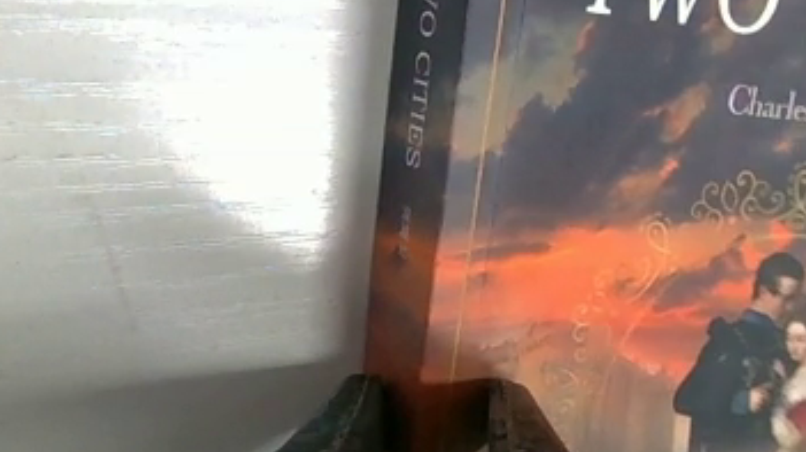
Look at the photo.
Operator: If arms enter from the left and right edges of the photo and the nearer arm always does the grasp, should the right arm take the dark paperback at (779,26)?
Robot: yes
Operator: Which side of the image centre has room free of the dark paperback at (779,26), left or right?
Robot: left
